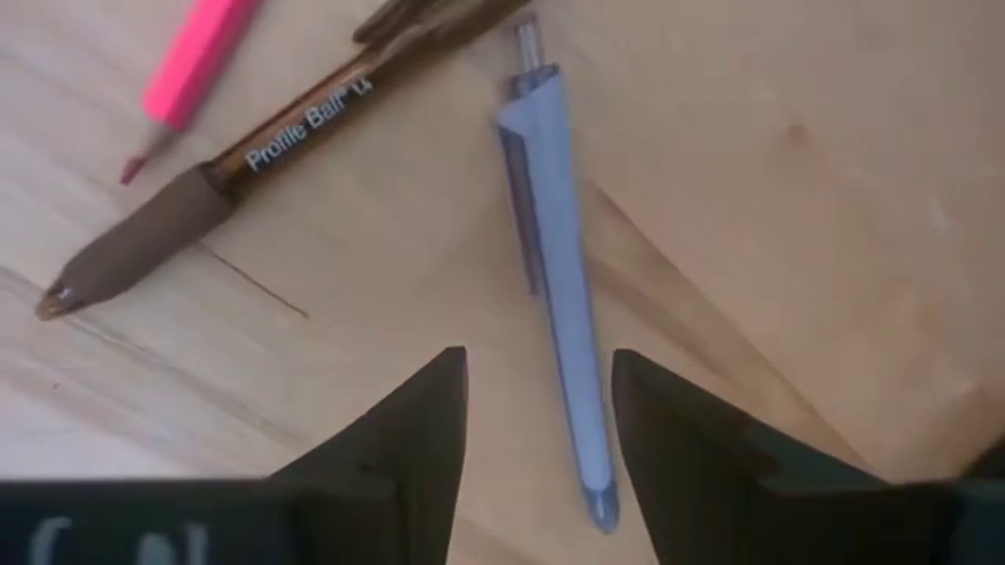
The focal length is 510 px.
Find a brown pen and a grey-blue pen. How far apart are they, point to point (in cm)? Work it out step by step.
Brown pen: at (220, 179), depth ≈ 9.8 cm
Grey-blue pen: at (559, 269), depth ≈ 11.9 cm
Gap in the image plane ≈ 7.0 cm
Depth gap = 11.9 − 9.8 = 2.1 cm
Distance = √(gap in the image plane² + depth gap²) = √(7.0² + 2.1²) = 7.3 cm
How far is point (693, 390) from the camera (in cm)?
8.0
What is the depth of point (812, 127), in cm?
12.7
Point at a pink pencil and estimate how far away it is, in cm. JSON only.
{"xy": [187, 63], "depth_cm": 9.2}
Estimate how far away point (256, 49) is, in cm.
9.6
